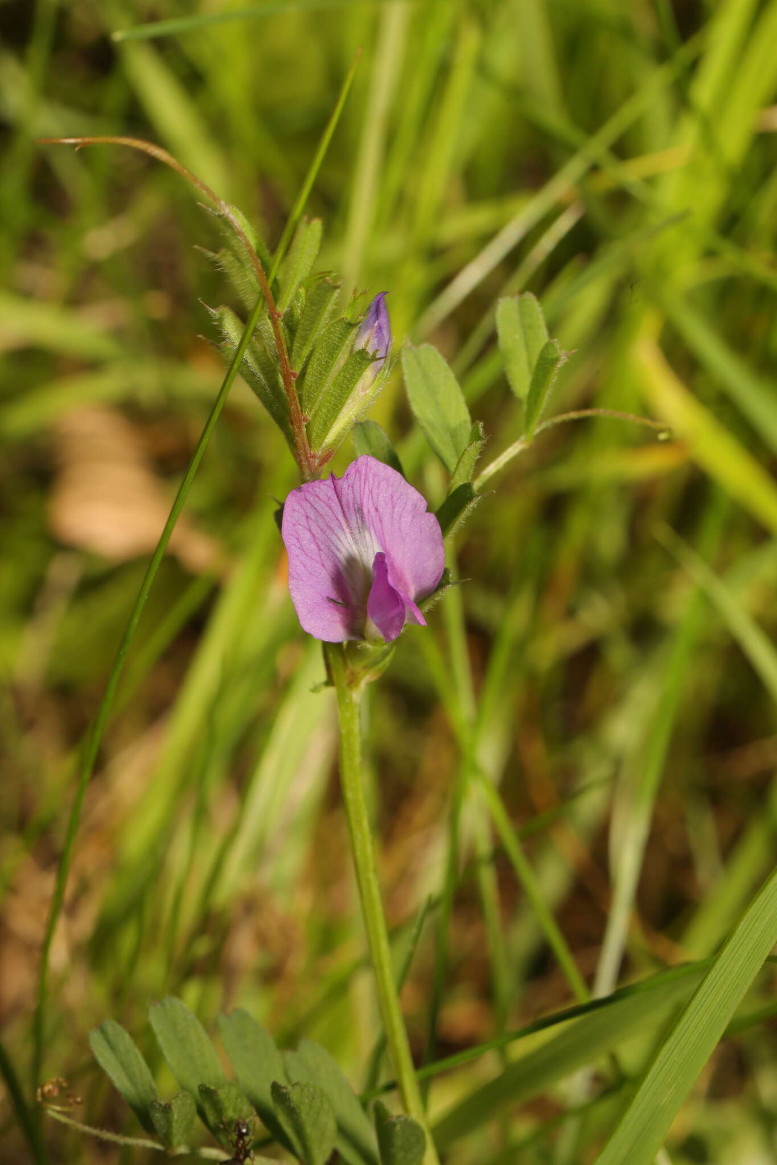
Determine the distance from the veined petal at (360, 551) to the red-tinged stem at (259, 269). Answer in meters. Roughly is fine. 0.03 m
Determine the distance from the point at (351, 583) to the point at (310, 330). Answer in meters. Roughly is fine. 0.03 m
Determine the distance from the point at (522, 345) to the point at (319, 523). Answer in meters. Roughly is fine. 0.04 m
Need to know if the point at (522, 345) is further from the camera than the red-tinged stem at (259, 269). Yes
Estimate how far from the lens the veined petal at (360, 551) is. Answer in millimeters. 156 mm
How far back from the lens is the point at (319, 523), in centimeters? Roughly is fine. 15 cm
